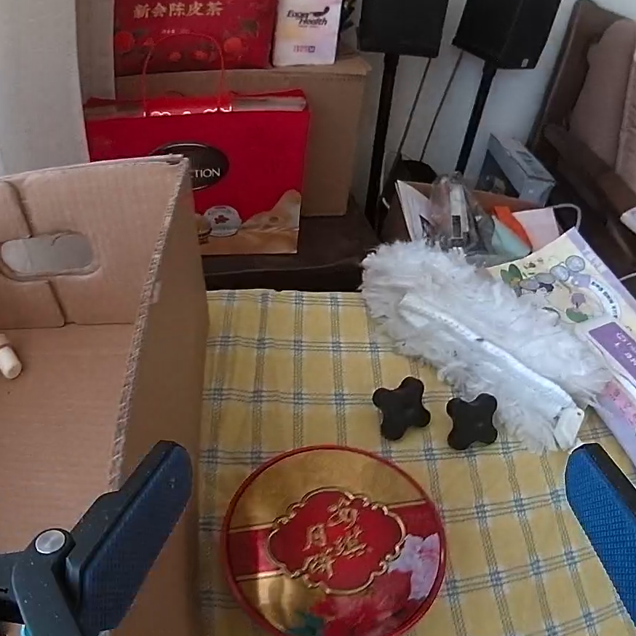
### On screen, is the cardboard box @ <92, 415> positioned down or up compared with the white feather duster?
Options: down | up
down

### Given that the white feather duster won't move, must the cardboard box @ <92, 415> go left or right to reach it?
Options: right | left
right

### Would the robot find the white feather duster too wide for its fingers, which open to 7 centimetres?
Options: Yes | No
Yes

